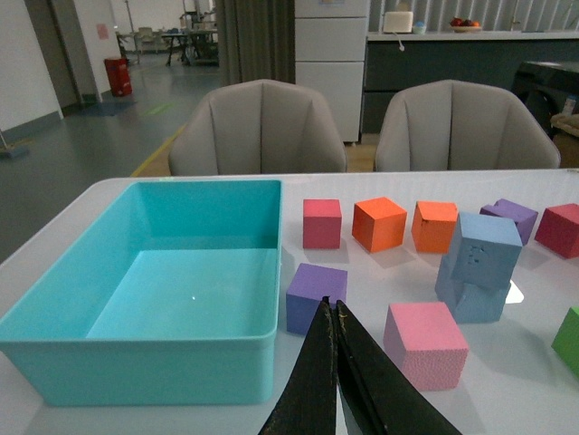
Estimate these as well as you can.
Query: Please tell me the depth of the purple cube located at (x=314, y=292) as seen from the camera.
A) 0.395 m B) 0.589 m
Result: A
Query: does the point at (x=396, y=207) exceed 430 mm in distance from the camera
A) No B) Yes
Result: B
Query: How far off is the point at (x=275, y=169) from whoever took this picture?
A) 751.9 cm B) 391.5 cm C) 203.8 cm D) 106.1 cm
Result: D
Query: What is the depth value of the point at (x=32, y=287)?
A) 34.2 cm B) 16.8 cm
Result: A
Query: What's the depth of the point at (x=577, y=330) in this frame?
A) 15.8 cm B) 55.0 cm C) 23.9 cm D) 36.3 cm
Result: D
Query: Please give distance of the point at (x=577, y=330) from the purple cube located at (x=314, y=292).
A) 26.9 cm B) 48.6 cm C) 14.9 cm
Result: A
